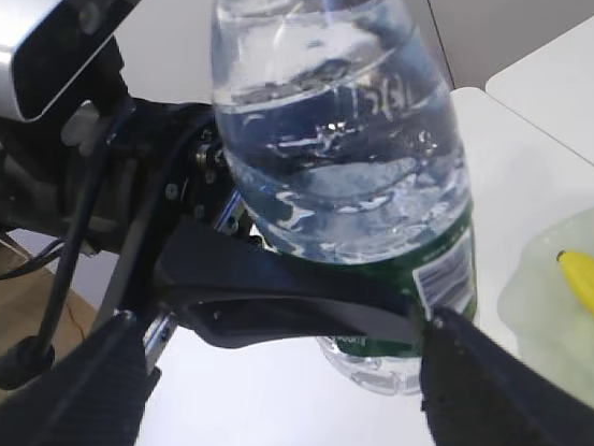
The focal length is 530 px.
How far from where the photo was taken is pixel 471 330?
0.105 metres

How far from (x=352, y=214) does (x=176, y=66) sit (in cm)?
90.8

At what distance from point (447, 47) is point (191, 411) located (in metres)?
0.953

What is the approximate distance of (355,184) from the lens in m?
0.145

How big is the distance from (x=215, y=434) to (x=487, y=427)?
49.0 centimetres

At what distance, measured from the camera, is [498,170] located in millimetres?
614

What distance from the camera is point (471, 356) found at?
95mm

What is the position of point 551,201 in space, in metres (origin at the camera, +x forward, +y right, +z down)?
(0.552, 0.261, -0.022)

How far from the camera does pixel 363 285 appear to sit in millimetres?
158

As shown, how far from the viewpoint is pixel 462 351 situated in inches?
3.83

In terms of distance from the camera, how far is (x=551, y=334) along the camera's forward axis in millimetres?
432

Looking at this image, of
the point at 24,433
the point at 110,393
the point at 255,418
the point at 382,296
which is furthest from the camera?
the point at 255,418

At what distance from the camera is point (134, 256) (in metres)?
0.177

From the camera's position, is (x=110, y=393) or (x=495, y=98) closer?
(x=110, y=393)

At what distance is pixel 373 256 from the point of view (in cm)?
15.6

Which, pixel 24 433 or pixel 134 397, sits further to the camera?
pixel 134 397

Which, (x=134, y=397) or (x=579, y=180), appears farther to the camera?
(x=579, y=180)

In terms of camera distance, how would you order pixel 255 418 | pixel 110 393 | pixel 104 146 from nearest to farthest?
pixel 110 393
pixel 104 146
pixel 255 418

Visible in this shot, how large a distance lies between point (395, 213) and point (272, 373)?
43.6 cm

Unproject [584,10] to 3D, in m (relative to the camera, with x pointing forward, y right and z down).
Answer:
(1.078, 0.579, -0.428)

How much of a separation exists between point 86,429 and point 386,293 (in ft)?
0.308

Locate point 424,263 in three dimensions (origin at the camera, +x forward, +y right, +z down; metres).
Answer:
(0.158, 0.038, 0.012)
